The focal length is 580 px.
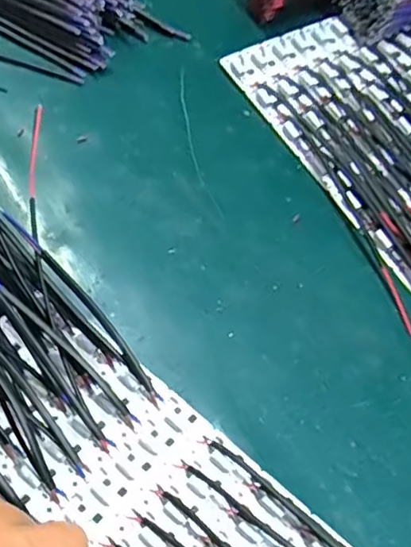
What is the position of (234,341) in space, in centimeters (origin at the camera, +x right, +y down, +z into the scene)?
(1.7, 4.4, 36.7)

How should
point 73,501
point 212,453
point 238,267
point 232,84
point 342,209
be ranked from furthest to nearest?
point 232,84 > point 342,209 > point 238,267 > point 212,453 > point 73,501

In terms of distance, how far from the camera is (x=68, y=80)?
18.21 inches

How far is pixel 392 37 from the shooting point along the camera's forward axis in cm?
54.3

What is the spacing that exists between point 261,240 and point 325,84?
154 mm

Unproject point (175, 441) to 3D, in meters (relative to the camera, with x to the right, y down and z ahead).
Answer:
(-0.017, 0.095, 0.319)

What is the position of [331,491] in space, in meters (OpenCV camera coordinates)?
(0.071, 0.124, 0.326)

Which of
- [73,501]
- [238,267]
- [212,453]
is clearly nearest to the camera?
[73,501]

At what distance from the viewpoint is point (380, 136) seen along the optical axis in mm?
481

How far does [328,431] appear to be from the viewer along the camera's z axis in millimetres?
346

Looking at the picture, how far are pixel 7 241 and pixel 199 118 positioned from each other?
198 millimetres

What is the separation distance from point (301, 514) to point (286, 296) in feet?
0.461

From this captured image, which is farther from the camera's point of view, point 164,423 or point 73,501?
point 164,423

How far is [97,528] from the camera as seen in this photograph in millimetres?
283

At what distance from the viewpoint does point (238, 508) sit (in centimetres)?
30.5

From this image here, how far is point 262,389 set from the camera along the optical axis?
351 mm

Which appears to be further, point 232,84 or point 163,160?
point 232,84

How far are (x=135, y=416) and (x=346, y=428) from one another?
0.125m

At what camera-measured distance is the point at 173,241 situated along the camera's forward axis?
0.400 m

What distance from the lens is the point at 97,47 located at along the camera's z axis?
0.479 metres

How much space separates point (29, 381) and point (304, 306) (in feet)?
0.598

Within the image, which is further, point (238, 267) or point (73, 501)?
point (238, 267)

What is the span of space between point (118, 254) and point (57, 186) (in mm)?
66
